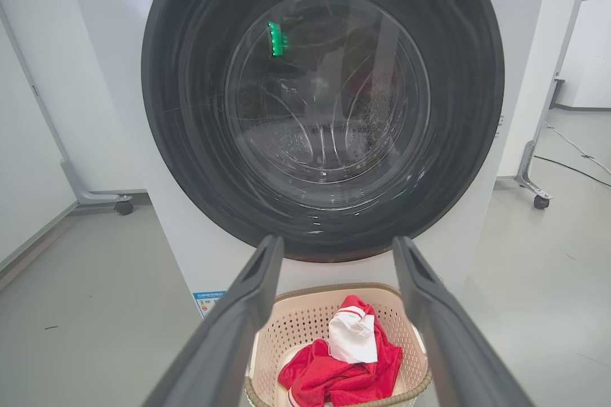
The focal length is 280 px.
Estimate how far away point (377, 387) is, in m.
0.439
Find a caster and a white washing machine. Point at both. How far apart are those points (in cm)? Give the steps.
Caster: pixel (123, 207), depth: about 106.9 cm
White washing machine: pixel (316, 111), depth: about 43.9 cm
Offset in the image plane: about 83.8 cm
Depth offset = 106.9 - 43.9 = 63.0 cm
Distance = sqrt(offset in the image plane^2 + depth offset^2) = sqrt(83.8^2 + 63.0^2) = 104.8 cm
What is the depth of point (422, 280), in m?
0.080
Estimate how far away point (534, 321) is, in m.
0.632
